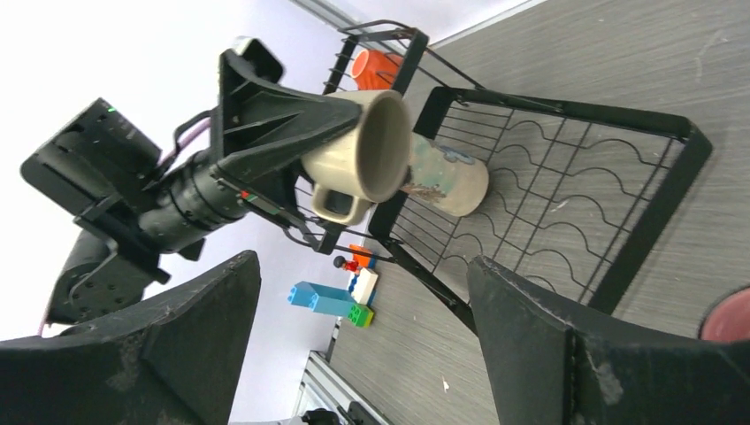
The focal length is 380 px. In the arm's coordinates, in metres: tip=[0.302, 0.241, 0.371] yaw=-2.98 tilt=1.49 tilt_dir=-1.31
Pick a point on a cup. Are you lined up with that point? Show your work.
Cup: pixel (355, 167)
Going straight down, the gripper lands at: (695, 368)
Offset right in the image ≈ -0.024 m
Offset up in the image ≈ 0.071 m
Image right, in the arm's axes = (cos(yaw), sin(yaw)) = (cos(-2.98), sin(-2.98)) = (-0.987, -0.161)
Image up, in the arm's axes = (-sin(yaw), cos(yaw)) = (0.161, -0.987)
Move = offset right × image right + offset up × image up = -0.024 × (-0.987, -0.161) + 0.071 × (0.161, -0.987) = (0.035, -0.066) m
New position = tip + move = (0.302, 0.241) + (0.035, -0.066) = (0.337, 0.175) m
Distance to move = √(0.035² + (-0.066)²) = 0.075 m
Lined up (within 0.02 m)? 0.075 ≥ 0.02, so no
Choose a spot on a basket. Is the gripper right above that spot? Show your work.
Basket: pixel (594, 166)
Going straight down, the gripper lands at: (695, 368)
Offset right in the image ≈ -0.002 m
Offset up in the image ≈ 0.215 m
Image right, in the arm's axes = (cos(yaw), sin(yaw)) = (cos(-2.98), sin(-2.98)) = (-0.987, -0.161)
Image up, in the arm's axes = (-sin(yaw), cos(yaw)) = (0.161, -0.987)
Move = offset right × image right + offset up × image up = -0.002 × (-0.987, -0.161) + 0.215 × (0.161, -0.987) = (0.037, -0.212) m
New position = tip + move = (0.302, 0.241) + (0.037, -0.212) = (0.339, 0.029) m
Distance to move = √(0.037² + (-0.212)²) = 0.215 m
Lined up (within 0.02 m)? 0.215 ≥ 0.02, so no
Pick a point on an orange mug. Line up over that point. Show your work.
Orange mug: pixel (376, 65)
Going straight down, the gripper lands at: (695, 368)
Offset right in the image ≈ -0.117 m
Offset up in the image ≈ 0.337 m
Image right, in the arm's axes = (cos(yaw), sin(yaw)) = (cos(-2.98), sin(-2.98)) = (-0.987, -0.161)
Image up, in the arm's axes = (-sin(yaw), cos(yaw)) = (0.161, -0.987)
Move = offset right × image right + offset up × image up = -0.117 × (-0.987, -0.161) + 0.337 × (0.161, -0.987) = (0.170, -0.314) m
New position = tip + move = (0.302, 0.241) + (0.170, -0.314) = (0.472, -0.073) m
Distance to move = √(0.170² + (-0.314)²) = 0.357 m
Lined up before moving (within 0.02 m)? 0.357 ≥ 0.02, so no
